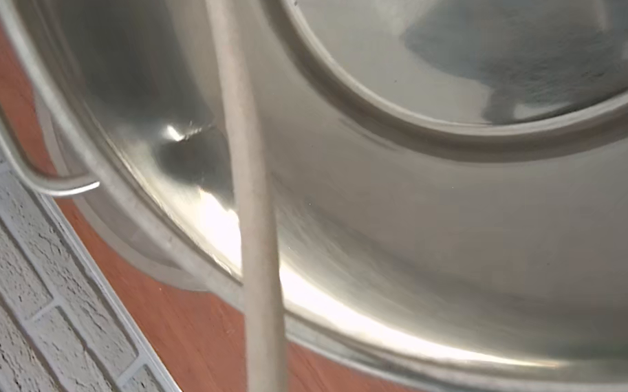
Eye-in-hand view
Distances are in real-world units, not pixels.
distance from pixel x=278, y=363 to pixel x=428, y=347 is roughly 0.065 meters
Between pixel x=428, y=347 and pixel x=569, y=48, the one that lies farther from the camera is pixel x=569, y=48.
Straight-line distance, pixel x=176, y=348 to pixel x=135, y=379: 0.115 meters.
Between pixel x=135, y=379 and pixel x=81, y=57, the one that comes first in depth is pixel x=81, y=57.
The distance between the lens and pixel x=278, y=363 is 0.075 meters.
